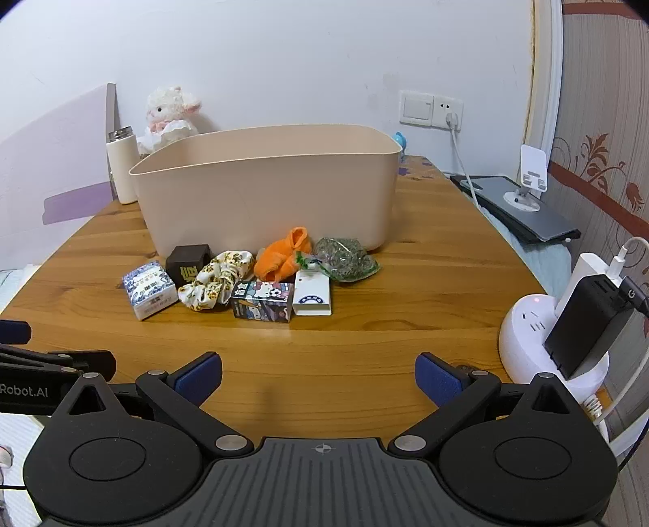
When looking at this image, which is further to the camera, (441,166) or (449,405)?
(441,166)

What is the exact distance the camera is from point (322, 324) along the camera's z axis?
0.254 metres

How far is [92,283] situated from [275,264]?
24.9cm

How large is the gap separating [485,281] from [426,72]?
60.5 cm

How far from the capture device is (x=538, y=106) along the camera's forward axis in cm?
59.0

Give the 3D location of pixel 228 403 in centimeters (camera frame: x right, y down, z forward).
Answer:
(-6.7, 8.2, 19.1)

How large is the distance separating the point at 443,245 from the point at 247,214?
0.776 ft

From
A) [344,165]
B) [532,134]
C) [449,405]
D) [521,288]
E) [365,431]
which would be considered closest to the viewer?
[449,405]

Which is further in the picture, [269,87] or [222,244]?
[269,87]

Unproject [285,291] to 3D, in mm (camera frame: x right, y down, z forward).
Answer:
(-33, 5, 251)

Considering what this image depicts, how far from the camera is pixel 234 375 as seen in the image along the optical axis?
0.210 m

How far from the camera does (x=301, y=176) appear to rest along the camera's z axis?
0.260m

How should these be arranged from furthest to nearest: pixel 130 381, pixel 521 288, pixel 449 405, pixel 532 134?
pixel 532 134 > pixel 521 288 > pixel 130 381 > pixel 449 405

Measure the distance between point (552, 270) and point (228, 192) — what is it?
2.060 ft

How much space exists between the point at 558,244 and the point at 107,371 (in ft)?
2.514

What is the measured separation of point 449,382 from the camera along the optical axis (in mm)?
99

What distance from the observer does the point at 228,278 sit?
0.264 metres

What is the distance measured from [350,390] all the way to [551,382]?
5.74 inches

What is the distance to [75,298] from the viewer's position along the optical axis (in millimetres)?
275

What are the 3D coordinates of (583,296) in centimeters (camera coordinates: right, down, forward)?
(16.3, 0.7, 14.0)

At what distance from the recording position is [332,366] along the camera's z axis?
0.220 metres

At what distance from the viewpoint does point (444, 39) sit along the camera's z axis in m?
0.525
